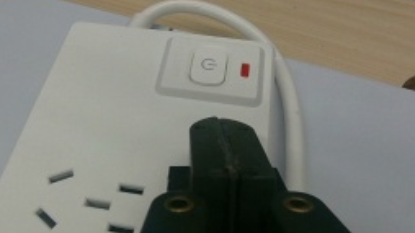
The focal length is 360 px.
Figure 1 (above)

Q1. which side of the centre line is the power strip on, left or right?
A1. left

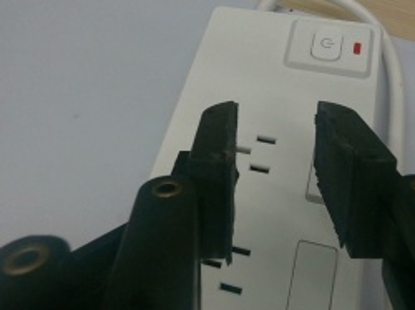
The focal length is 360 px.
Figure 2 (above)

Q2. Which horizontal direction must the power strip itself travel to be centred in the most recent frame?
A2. left

